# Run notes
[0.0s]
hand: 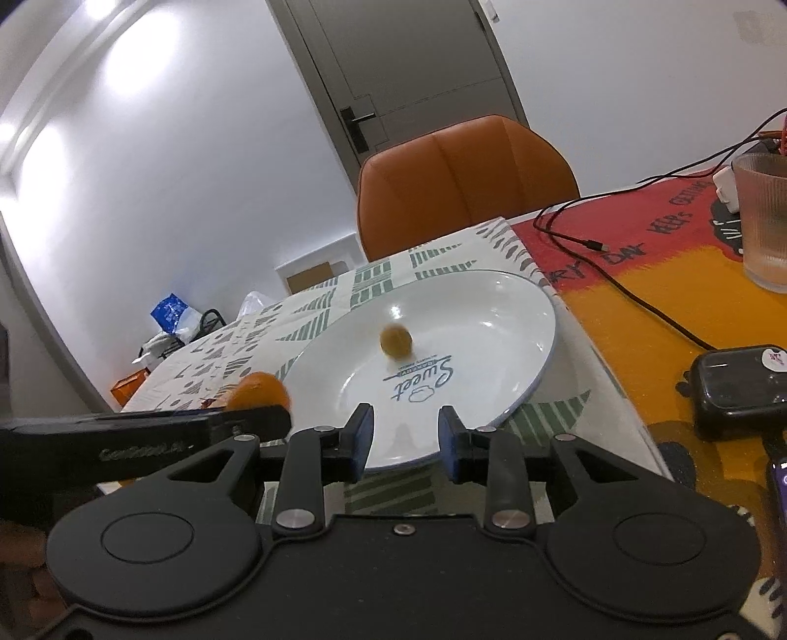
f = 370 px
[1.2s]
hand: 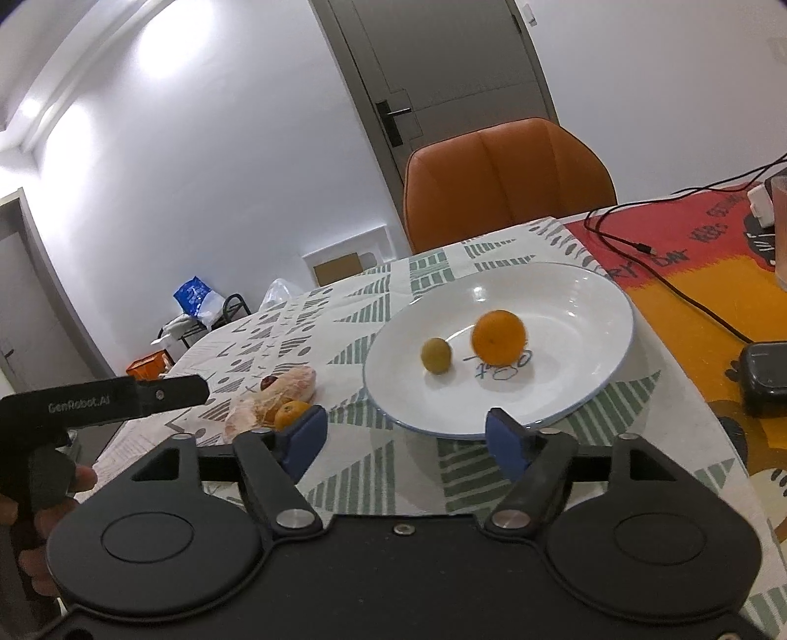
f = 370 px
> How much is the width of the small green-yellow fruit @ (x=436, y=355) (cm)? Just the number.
2.5
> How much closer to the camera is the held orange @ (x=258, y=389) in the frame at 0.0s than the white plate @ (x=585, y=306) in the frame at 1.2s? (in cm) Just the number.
7.1
